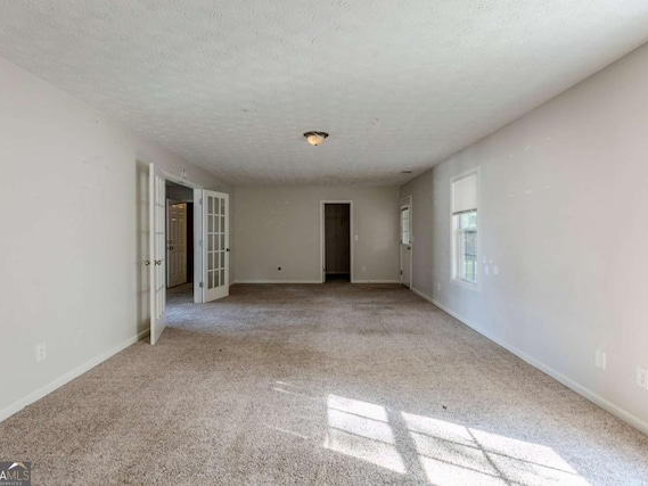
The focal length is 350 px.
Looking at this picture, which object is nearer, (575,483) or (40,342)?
(575,483)

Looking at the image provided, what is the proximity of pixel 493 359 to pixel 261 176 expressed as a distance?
5125 mm

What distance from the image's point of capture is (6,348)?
2269mm

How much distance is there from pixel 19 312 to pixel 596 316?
3966 mm

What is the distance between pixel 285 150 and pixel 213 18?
2.90 meters

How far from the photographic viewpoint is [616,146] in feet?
7.59

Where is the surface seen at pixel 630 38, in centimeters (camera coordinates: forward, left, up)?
(204, -176, 118)

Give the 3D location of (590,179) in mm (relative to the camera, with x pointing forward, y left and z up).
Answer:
(2526, -1897, 455)

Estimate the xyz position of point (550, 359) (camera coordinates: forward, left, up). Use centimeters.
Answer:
(295, -189, -97)

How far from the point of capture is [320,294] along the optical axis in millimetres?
6898

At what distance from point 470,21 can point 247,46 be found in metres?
1.26

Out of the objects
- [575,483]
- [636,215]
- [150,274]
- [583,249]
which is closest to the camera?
[575,483]

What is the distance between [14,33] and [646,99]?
145 inches

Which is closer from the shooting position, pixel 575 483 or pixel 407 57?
pixel 575 483

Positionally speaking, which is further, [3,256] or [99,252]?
[99,252]

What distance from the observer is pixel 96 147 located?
10.4 ft

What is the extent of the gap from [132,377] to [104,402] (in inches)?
17.0

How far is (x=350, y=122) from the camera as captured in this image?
3.54m

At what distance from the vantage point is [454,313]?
5.02m

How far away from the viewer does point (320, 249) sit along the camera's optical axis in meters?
8.47

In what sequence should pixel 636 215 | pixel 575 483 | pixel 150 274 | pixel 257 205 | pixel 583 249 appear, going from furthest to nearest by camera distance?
pixel 257 205 → pixel 150 274 → pixel 583 249 → pixel 636 215 → pixel 575 483

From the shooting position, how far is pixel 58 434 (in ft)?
6.77

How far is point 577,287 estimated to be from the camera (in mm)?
2655
